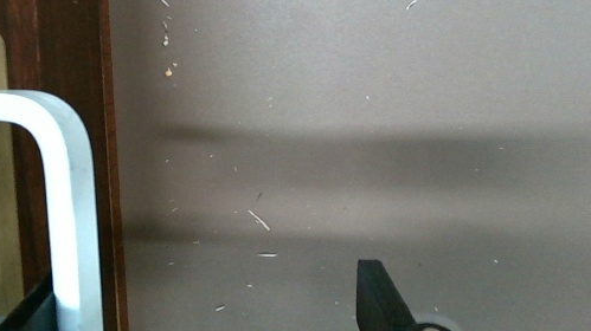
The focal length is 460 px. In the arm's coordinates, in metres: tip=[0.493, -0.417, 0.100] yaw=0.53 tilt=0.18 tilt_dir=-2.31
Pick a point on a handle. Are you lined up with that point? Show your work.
Handle: pixel (60, 201)
Where the gripper would land: (267, 179)
Gap right in the picture ~ -0.032 m
Gap up in the picture ~ 0.043 m, after correcting for the viewing angle (in raw pixels, the point is below the landing spot)
Picture right, in the arm's axes = (cos(yaw), sin(yaw)) = (cos(0.53), sin(0.53)) = (0.863, 0.506)
Picture up, in the arm's axes = (-sin(yaw), cos(yaw)) = (-0.506, 0.863)
Move = gap right * picture right + gap up * picture up = -0.032 * (0.863, 0.506) + 0.043 * (-0.506, 0.863) = (-0.049, 0.021) m
Target = tip + move = (0.493, -0.417) + (-0.049, 0.021) = (0.444, -0.396) m
Distance to move = sqrt((-0.049)**2 + 0.021**2) = 0.053 m
Lined up (within 0.02 m)? 0.053 >= 0.02, so no
